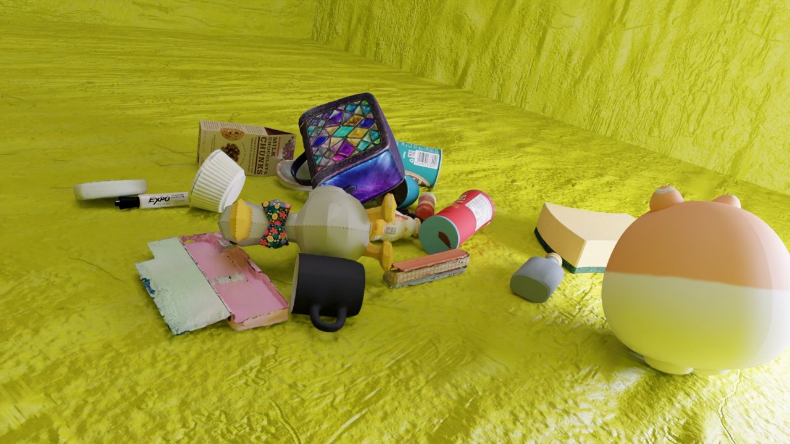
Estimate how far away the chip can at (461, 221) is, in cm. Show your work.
Edge pixels: (422, 247), (491, 199)
True span across the view: about 17.0 cm
Span in pixels = sqrt((491 - 422)^2 + (247 - 199)^2) = 84 px
Focal length: about 570 px
Distance = focal length * true span / span in pixels = 570 * 17.0 / 84 = 115.4 cm
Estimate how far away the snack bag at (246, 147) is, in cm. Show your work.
Edge pixels: (197, 144), (294, 154)
True span across the view: about 21.6 cm
Span in pixels = sqrt((294 - 197)^2 + (154 - 144)^2) = 98 px
Distance = focal length * true span / span in pixels = 570 * 21.6 / 98 = 125.6 cm
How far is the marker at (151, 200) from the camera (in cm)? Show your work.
Edge pixels: (114, 203), (187, 199)
True span across the view: about 13.0 cm
Span in pixels = sqrt((187 - 114)^2 + (203 - 199)^2) = 73 px
Distance = focal length * true span / span in pixels = 570 * 13.0 / 73 = 101.5 cm
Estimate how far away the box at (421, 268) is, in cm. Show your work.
Edge pixels: (383, 279), (469, 259)
True span across the view: about 15.4 cm
Span in pixels = sqrt((469 - 383)^2 + (279 - 259)^2) = 88 px
Distance = focal length * true span / span in pixels = 570 * 15.4 / 88 = 99.8 cm
